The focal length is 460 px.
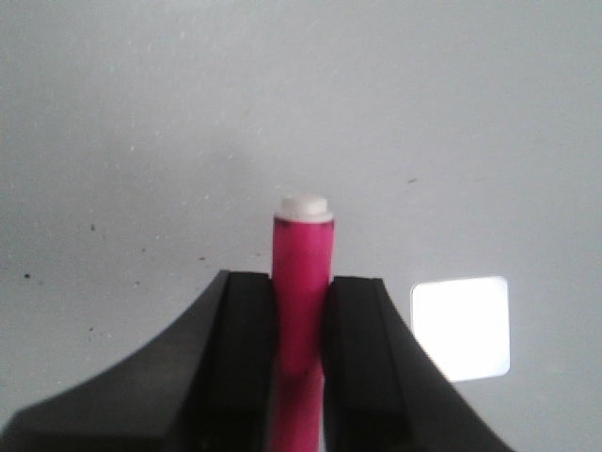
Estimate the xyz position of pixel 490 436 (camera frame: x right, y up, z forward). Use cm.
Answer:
(2.7, -3.4, 6.8)

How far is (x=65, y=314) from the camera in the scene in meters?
0.151

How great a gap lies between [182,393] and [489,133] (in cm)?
13.1

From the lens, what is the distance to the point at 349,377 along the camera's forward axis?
7.7cm

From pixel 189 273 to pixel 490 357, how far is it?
0.110 metres

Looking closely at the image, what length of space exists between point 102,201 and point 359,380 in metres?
0.107

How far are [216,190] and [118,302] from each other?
49 millimetres

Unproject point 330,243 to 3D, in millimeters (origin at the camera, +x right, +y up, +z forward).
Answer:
(7, -9, 108)

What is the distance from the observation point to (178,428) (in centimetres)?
6.3

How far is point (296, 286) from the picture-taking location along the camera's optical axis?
0.106m

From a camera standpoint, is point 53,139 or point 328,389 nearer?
point 328,389

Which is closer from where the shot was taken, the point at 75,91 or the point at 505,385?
the point at 75,91

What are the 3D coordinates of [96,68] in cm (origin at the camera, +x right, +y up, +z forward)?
(-6.3, 4.2, 14.4)

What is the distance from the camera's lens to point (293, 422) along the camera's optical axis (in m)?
0.114

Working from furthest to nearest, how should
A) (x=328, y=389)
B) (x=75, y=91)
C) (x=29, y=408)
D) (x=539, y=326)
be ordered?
(x=539, y=326)
(x=75, y=91)
(x=328, y=389)
(x=29, y=408)

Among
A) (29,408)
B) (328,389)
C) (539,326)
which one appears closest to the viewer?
(29,408)

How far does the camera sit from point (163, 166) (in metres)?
0.149

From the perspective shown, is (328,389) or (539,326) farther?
(539,326)

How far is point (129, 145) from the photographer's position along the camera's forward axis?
0.147 m

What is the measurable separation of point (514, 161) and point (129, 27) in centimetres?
13.3

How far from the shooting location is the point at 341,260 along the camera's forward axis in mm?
157

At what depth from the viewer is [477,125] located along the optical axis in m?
0.157

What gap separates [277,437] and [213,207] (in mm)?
72
